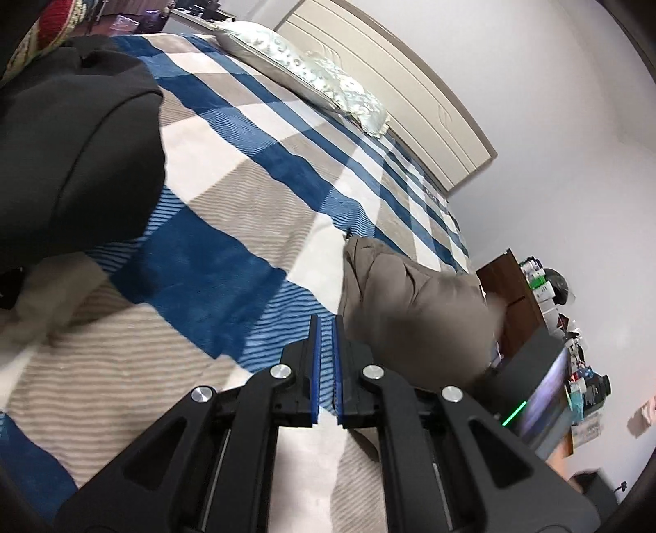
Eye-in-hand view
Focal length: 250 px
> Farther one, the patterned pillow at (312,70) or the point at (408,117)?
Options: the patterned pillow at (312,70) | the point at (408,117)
the point at (408,117)
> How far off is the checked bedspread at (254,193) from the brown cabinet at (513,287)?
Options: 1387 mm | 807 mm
1387 mm
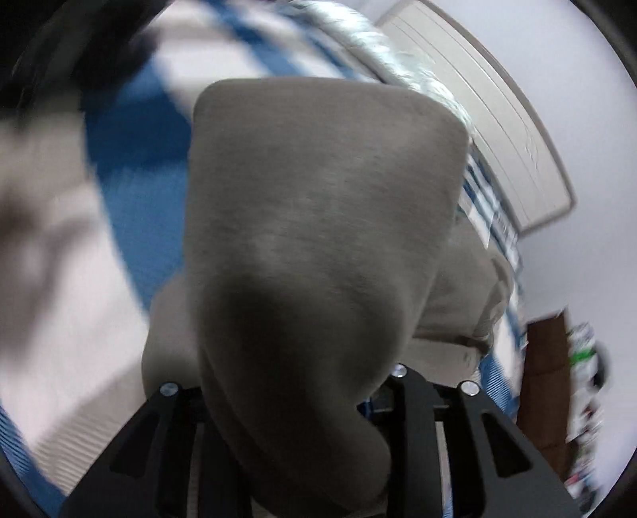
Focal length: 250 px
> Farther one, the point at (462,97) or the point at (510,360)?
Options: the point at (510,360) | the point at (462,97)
the point at (462,97)
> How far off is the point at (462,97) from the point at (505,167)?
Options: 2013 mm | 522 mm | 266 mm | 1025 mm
522 mm
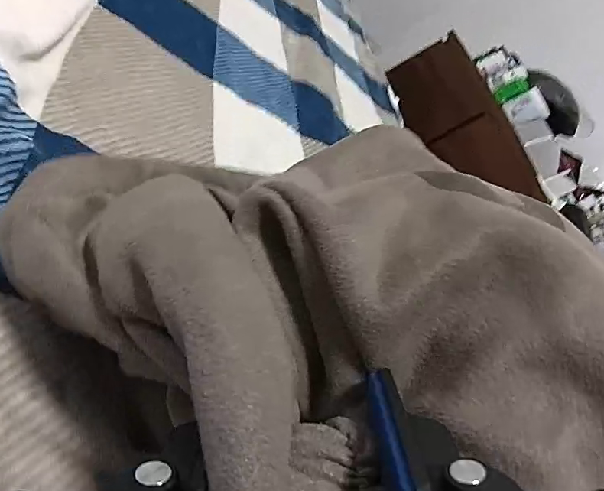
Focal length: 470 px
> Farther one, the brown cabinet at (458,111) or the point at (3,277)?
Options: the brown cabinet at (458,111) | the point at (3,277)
the brown cabinet at (458,111)
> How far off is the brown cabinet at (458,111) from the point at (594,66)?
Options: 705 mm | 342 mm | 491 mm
705 mm
